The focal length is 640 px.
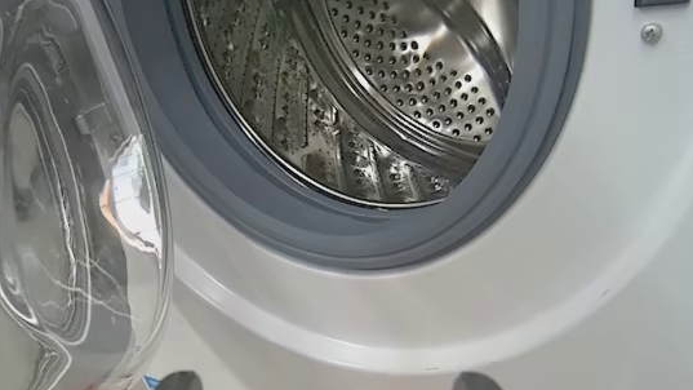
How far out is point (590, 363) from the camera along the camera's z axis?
0.37 metres

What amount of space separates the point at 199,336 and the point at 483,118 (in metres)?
0.43

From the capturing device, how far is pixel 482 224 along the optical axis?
0.40 metres

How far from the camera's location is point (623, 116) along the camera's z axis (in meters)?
0.33

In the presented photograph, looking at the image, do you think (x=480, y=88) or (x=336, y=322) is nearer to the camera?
(x=336, y=322)

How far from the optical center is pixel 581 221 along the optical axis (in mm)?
363

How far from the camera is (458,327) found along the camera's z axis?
0.43 metres

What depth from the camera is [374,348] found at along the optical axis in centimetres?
48.0

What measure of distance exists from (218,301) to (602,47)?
35.0cm

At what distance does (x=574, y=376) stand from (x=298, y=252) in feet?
0.71

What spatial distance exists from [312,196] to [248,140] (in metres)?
0.07

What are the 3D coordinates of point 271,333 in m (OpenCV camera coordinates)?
(-0.063, 0.115, 0.519)

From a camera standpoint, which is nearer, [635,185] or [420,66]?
[635,185]

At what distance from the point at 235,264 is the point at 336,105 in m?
0.34

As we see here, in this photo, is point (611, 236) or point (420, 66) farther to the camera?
point (420, 66)

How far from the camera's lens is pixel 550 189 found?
36.7 cm

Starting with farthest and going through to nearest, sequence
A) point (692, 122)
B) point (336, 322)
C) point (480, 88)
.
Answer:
point (480, 88) → point (336, 322) → point (692, 122)

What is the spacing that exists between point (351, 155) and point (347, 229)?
32.4 centimetres

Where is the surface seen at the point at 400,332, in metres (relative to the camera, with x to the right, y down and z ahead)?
(0.040, 0.101, 0.463)

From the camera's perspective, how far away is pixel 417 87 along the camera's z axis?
0.81 metres

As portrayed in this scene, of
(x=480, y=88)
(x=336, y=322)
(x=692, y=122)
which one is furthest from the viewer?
(x=480, y=88)

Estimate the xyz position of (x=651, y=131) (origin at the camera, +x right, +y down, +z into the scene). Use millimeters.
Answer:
(146, -29, 328)

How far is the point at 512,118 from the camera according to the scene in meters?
0.36
